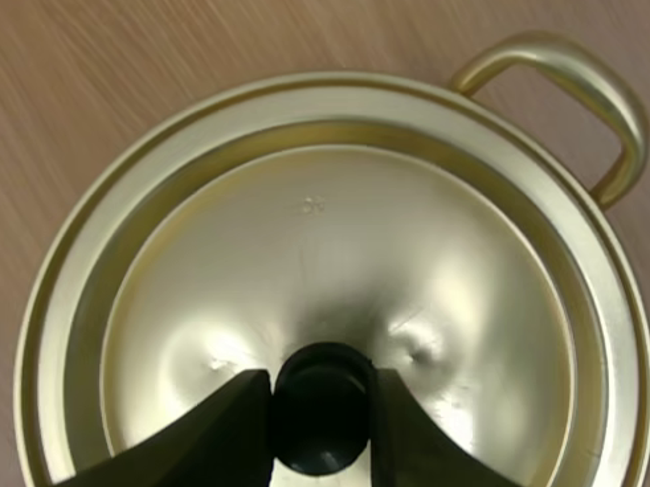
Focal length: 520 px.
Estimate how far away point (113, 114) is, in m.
0.201
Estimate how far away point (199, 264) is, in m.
0.146
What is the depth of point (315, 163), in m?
0.145
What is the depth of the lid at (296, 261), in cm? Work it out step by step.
True span: about 15.8 cm
Endpoints: (57, 238), (637, 294)
Apparent span = sqrt((637 - 57)^2 + (294 - 238)^2) = 583 px
Depth = focal length * true span / apparent span = 520 * 15.8 / 583 = 14.1 cm
